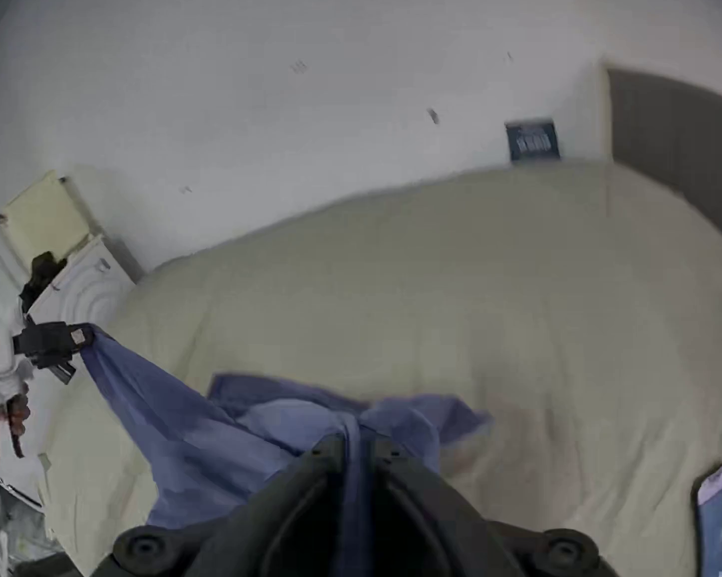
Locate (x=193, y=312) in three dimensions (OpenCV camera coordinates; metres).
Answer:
(-0.425, 0.055, 0.640)

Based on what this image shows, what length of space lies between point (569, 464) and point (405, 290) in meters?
0.336

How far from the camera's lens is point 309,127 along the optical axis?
835mm

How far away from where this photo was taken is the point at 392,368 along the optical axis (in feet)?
1.139

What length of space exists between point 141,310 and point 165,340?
37.6cm

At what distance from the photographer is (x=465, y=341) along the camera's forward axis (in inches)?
13.41

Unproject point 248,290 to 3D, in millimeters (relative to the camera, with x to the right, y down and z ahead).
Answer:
(-259, 3, 622)

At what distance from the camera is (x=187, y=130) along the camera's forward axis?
0.848 meters

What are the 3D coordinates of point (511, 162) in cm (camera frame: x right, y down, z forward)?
(47.8, -41.2, 77.8)

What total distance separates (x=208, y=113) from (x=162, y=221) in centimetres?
60.7

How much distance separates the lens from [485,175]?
734 mm

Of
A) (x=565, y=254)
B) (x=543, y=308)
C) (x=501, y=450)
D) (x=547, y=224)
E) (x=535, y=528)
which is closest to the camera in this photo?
(x=535, y=528)

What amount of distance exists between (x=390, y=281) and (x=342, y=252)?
0.180 meters

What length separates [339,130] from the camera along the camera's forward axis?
2.736ft

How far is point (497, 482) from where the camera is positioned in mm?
204

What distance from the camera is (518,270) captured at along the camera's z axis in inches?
15.86

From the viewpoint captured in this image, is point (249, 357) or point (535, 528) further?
point (249, 357)

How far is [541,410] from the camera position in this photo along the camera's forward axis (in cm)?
24.0

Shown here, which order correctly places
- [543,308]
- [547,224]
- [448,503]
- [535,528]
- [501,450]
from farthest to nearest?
1. [547,224]
2. [543,308]
3. [501,450]
4. [535,528]
5. [448,503]

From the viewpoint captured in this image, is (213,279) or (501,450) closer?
(501,450)

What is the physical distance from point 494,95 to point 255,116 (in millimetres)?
770

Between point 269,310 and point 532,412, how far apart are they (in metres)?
0.468
